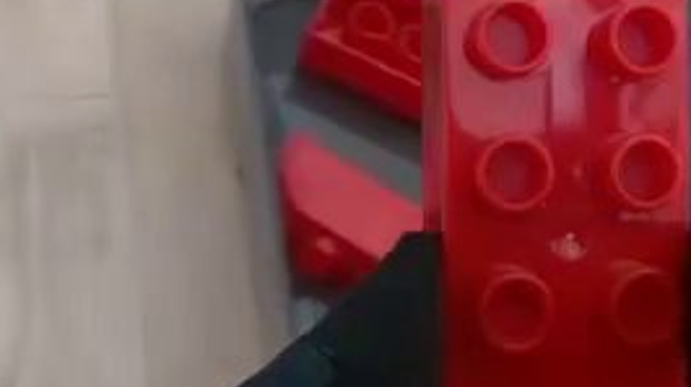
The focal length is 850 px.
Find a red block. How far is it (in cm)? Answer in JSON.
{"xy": [557, 203], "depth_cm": 10.0}
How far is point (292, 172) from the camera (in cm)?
20.0
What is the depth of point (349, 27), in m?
0.25
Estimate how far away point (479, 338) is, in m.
0.10
